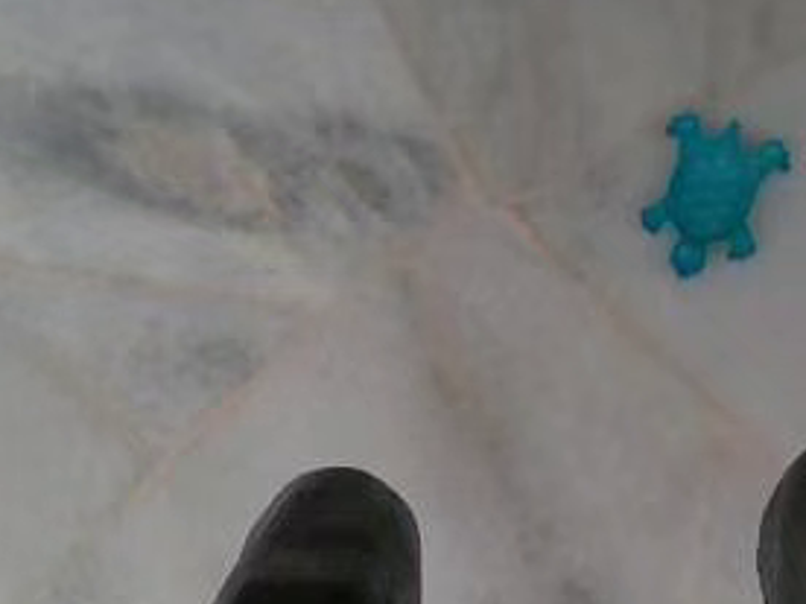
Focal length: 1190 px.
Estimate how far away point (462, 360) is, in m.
0.69
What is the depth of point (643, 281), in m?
0.68
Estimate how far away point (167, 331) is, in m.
0.71
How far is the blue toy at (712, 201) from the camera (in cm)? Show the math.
Actual span ≈ 9.4 cm
Edge pixels: (690, 276), (737, 122)
Span in the image = √((737 − 690)² + (276 − 122)²) = 161 px
Distance = focal length × actual span ÷ span in the image = 1190 × 9.4 ÷ 161 = 69.5 cm
